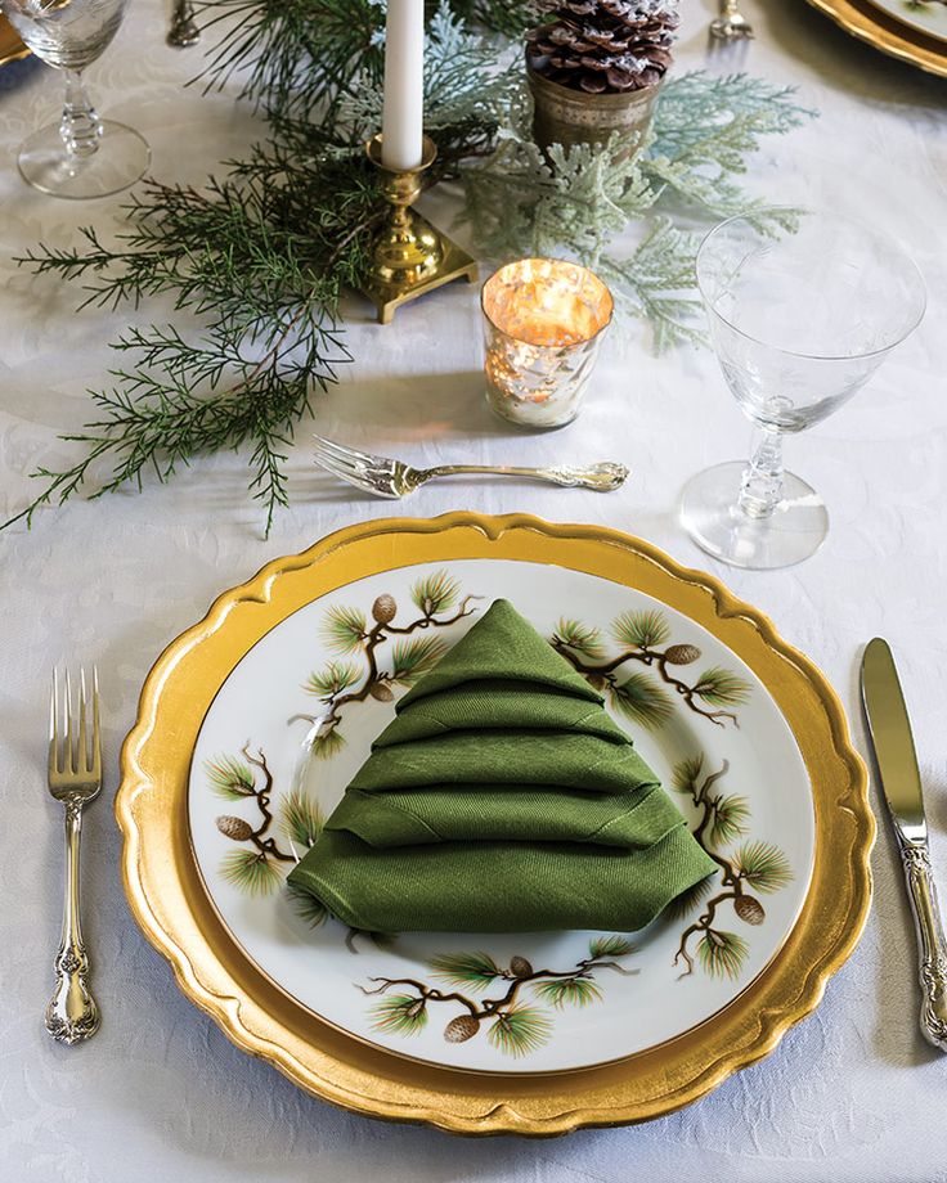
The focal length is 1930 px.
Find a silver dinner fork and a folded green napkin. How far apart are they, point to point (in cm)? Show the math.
Silver dinner fork: at (75, 797), depth ≈ 84.0 cm
Folded green napkin: at (502, 805), depth ≈ 78.9 cm
Difference across the image ≈ 18.5 cm
Depth difference = 84.0 − 78.9 = 5.1 cm
Total distance = √(difference across the image² + depth difference²) = √(18.5² + 5.1²) = 19.2 cm
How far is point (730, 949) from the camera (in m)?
0.776
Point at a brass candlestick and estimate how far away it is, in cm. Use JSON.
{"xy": [409, 242], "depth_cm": 106.8}
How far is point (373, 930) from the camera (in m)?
0.776
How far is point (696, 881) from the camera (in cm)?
78.5
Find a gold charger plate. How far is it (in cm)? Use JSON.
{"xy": [430, 1084], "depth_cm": 74.9}
